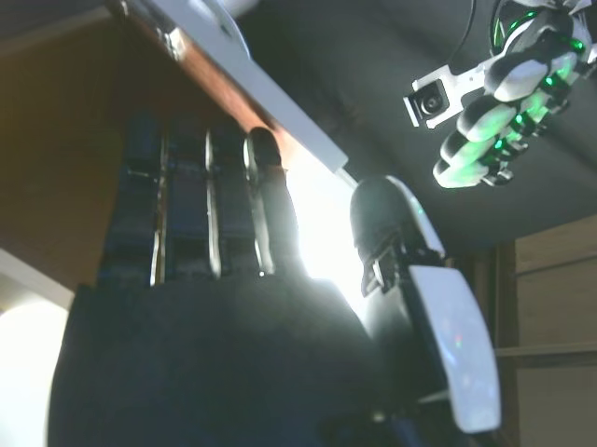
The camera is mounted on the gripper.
Depth to point x=356, y=27, please. Measure in millimeters. A rough figure will do. Digits only.

654

Which is the closer of the two, point x=98, y=60 or point x=16, y=426?

point x=16, y=426

Taking 400 millimetres as the threshold, is point x=454, y=146 beyond it from the camera?

No

depth from camera for point x=479, y=132
Measure in millimeters. A rough figure will do. Digits only.

151

Find the distance between point x=20, y=275 and the camera. Measure in millimeters. A rough figure will do. Digits only.

183

Tell me the distance between point x=20, y=275 and point x=98, y=60. Measure in millimeters. A rough figure will do. Digits only.

304

What's the distance to point x=521, y=89 from the camera position? Measure in millimeters. A rough figure will do. Digits only.

142

